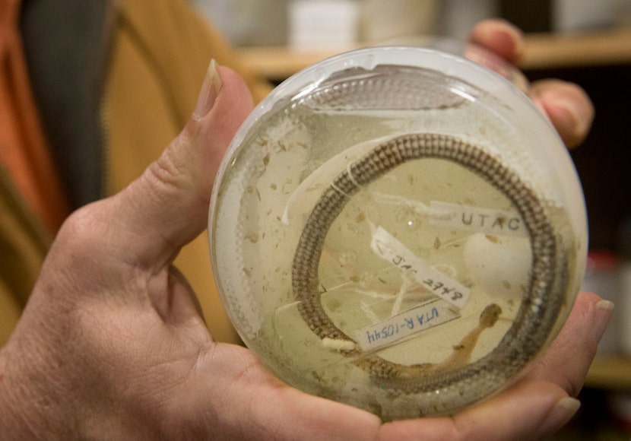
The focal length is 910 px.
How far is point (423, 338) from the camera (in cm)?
27.3
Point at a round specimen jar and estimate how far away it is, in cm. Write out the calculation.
Location: (397, 232)
Edges: (215, 189), (580, 274)
Apparent size = sqrt((580 - 215)^2 + (274 - 189)^2) = 375 px
True size ≈ 11.3 cm
Depth = focal length * true size / apparent size = 910 * 11.3 / 375 = 27.4 cm
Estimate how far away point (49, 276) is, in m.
0.312
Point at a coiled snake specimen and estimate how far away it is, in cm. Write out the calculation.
Location: (531, 302)
Edges: (317, 201), (554, 322)
Apparent size = sqrt((554 - 317)^2 + (322 - 201)^2) = 266 px
True size ≈ 7.9 cm
Depth = focal length * true size / apparent size = 910 * 7.9 / 266 = 27.0 cm
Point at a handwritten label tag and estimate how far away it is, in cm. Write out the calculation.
Location: (404, 325)
Edges: (357, 342), (450, 309)
Apparent size = sqrt((450 - 357)^2 + (342 - 309)^2) = 99 px
True size ≈ 3.0 cm
Depth = focal length * true size / apparent size = 910 * 3.0 / 99 = 27.6 cm
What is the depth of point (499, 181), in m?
0.264
